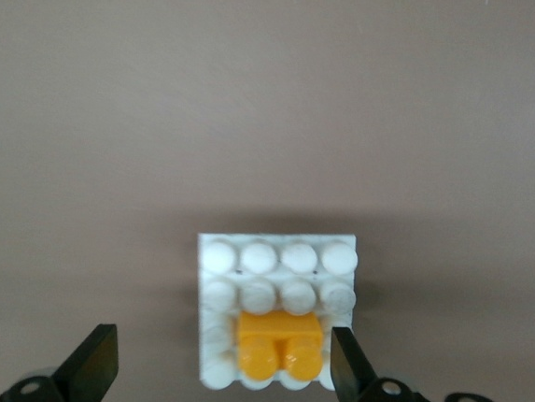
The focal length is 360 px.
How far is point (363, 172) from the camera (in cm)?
28.9
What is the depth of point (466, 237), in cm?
29.5
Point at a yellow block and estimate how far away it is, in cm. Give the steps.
Position in the image: (277, 339)
Opposite edges: (238, 345), (320, 346)
Span in the image = √((320 − 238)² + (346 − 345)²) = 82 px
Actual span ≈ 5.8 cm
Distance = focal length × actual span ÷ span in the image = 360 × 5.8 ÷ 82 = 25.5 cm
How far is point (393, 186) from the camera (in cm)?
29.0
